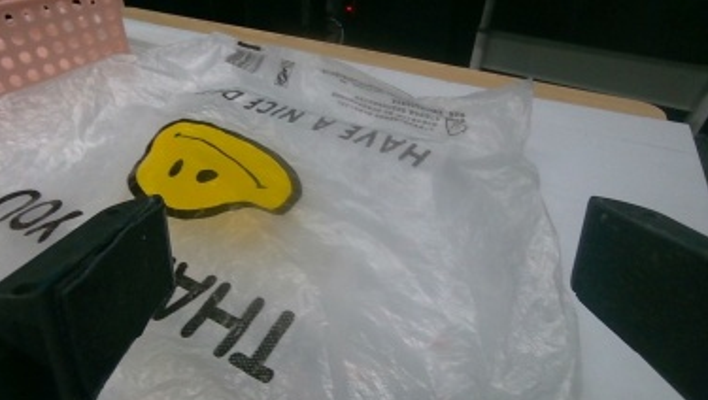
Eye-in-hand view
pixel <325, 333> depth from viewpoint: 178mm.
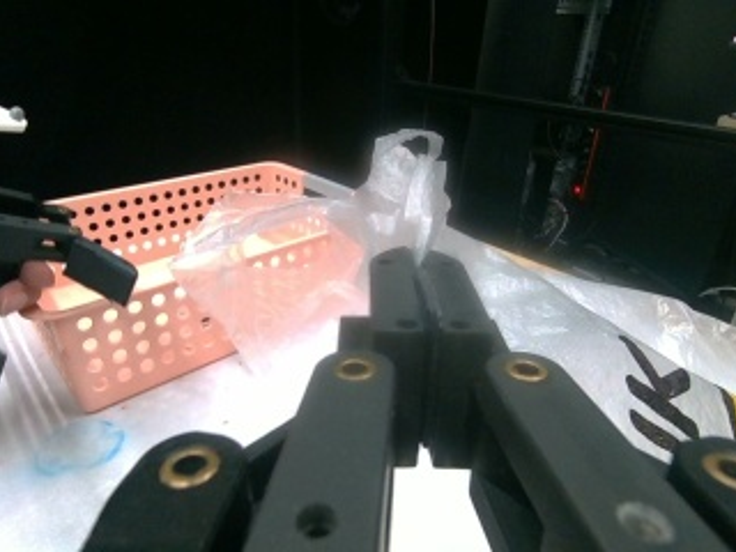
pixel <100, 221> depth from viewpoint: 472mm.
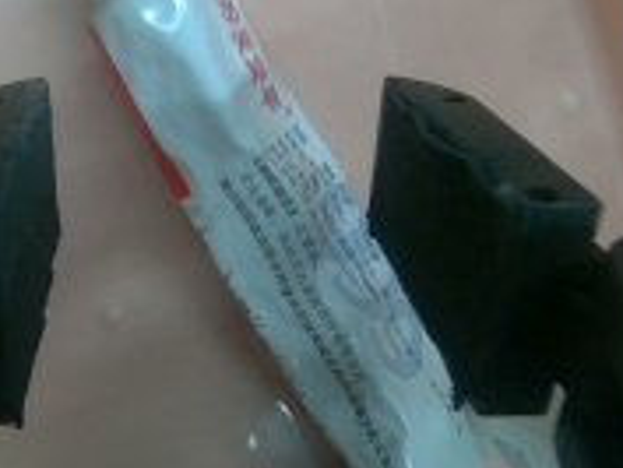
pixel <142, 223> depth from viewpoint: 124mm.
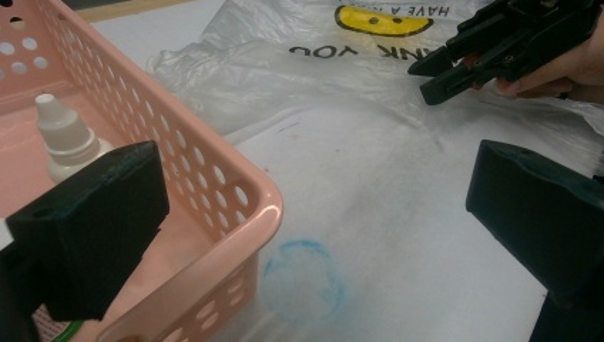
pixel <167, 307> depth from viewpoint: 81mm.
